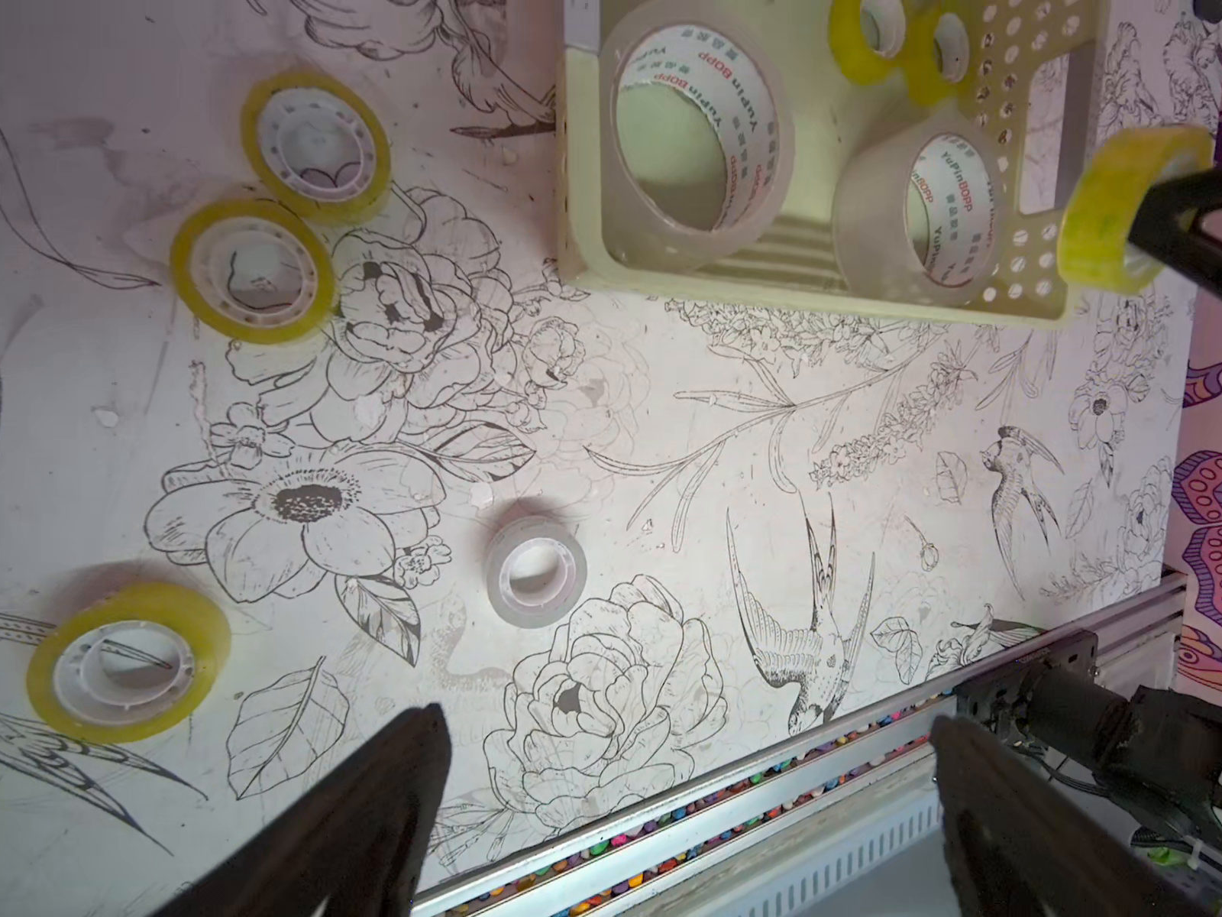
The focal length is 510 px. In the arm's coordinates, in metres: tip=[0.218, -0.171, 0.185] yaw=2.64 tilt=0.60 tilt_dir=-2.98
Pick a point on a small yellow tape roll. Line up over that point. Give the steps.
Small yellow tape roll: pixel (95, 708)
Spot straight below the gripper: (522, 528)
Gap right in the picture ≈ -0.147 m
Gap up in the picture ≈ -0.044 m
Picture right, in the arm's axes = (cos(yaw), sin(yaw)) = (cos(2.64), sin(2.64)) = (-0.877, 0.481)
Picture up, in the arm's axes = (-sin(yaw), cos(yaw)) = (-0.481, -0.877)
Move = gap right × picture right + gap up × picture up = -0.147 × (-0.877, 0.481) + (-0.044) × (-0.481, -0.877) = (0.150, -0.032) m
New position = tip + move = (0.218, -0.171) + (0.150, -0.032) = (0.368, -0.203) m
Length of the move = √(0.150² + (-0.032)²) = 0.153 m
Lined up before moving (within 0.02 m)? 0.153 ≥ 0.02, so no
